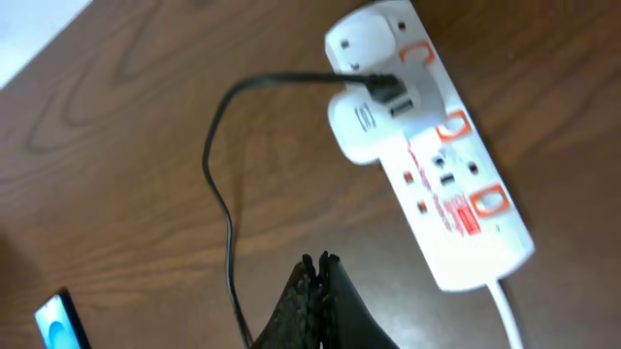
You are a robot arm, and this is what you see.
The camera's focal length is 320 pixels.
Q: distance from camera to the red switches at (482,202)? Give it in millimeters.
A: Around 201 millimeters.
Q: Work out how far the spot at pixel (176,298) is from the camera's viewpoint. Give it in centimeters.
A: Somewhere near 33.7 centimeters.
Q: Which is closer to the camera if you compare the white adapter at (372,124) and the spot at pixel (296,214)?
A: the white adapter at (372,124)
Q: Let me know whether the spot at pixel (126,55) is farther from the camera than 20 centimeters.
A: Yes.
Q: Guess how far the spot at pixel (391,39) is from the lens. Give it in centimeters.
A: 21.4 centimeters or so.
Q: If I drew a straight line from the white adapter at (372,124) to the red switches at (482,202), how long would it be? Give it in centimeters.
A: It's about 8.8 centimeters.
